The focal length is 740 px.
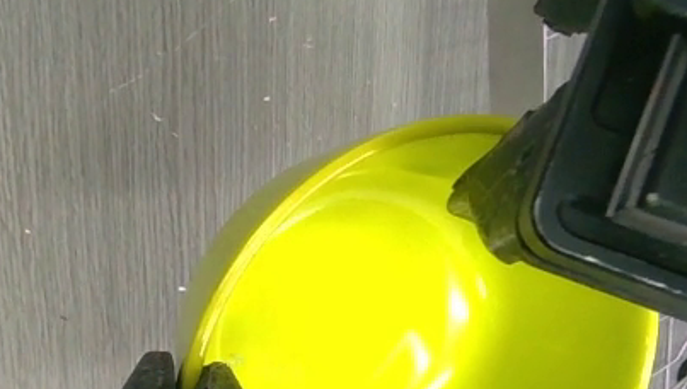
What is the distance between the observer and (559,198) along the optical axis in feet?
0.293

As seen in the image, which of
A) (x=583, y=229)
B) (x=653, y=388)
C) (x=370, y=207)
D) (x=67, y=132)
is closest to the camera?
(x=583, y=229)

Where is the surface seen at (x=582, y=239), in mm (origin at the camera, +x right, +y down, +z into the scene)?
(26, 5, 89)

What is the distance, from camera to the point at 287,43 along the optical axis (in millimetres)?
346

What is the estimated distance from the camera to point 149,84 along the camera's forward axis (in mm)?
305

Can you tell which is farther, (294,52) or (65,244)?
(294,52)

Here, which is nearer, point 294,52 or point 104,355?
point 104,355

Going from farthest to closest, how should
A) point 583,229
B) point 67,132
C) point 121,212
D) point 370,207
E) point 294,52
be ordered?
1. point 294,52
2. point 121,212
3. point 67,132
4. point 370,207
5. point 583,229

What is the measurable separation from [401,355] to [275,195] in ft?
0.251

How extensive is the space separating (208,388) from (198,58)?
227 millimetres

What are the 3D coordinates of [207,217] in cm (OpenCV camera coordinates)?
(-6.2, 1.0, 33.3)

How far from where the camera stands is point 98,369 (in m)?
0.307

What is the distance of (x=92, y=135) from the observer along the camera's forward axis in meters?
0.292

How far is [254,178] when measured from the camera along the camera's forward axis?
34.6cm

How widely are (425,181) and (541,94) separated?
179 mm

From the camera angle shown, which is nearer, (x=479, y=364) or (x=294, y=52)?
(x=479, y=364)

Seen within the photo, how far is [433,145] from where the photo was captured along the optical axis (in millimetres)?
158

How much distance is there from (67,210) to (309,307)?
148 millimetres

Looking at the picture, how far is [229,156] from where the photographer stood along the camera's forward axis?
33.5cm

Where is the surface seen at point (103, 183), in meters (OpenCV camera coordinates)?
(-0.100, -0.005, 0.297)

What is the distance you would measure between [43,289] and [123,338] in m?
0.045

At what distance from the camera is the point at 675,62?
8.5 centimetres

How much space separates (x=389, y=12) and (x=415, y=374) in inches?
9.01
